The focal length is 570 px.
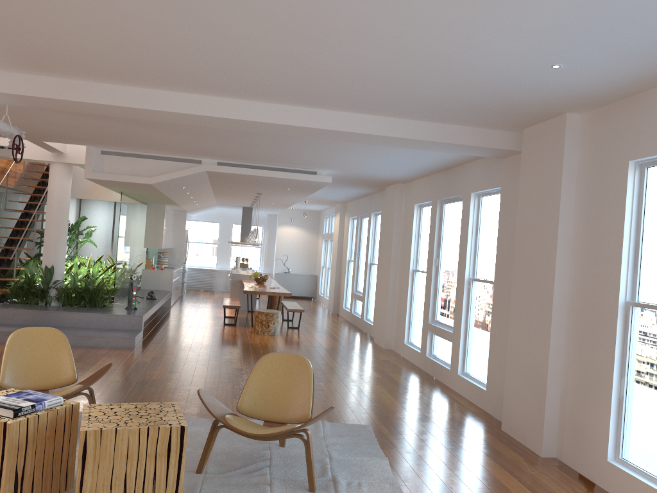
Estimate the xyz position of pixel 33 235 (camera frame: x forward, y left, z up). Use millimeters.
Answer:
(12624, 6556, 235)

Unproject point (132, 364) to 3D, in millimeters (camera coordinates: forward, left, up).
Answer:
(6818, 2349, -1411)

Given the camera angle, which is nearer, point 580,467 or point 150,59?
point 150,59

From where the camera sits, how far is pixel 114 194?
1295 cm

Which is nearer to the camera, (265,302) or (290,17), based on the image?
(290,17)

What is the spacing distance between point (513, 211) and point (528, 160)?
2.06 ft

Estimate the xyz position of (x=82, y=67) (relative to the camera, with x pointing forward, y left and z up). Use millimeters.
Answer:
(4354, 1883, 1372)

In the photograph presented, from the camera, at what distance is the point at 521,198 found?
5.23m

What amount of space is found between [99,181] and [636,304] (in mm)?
6987

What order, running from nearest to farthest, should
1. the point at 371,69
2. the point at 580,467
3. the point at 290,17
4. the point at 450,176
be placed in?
the point at 290,17 → the point at 371,69 → the point at 580,467 → the point at 450,176

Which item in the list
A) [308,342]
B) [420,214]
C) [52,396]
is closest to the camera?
[52,396]

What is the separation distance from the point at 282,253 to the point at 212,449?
1350cm

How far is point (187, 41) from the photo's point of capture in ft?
11.9

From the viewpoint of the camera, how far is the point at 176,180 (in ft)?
27.1

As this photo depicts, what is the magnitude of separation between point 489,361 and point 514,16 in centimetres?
388

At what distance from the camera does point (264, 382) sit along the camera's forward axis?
166 inches

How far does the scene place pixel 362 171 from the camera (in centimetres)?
823

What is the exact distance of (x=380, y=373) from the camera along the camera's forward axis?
7371 mm

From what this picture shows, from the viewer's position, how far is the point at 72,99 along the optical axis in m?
4.75

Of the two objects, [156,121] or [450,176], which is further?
[450,176]

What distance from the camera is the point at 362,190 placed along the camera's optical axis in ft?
35.5

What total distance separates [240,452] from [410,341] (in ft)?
15.9

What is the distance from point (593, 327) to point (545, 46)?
2.16 meters
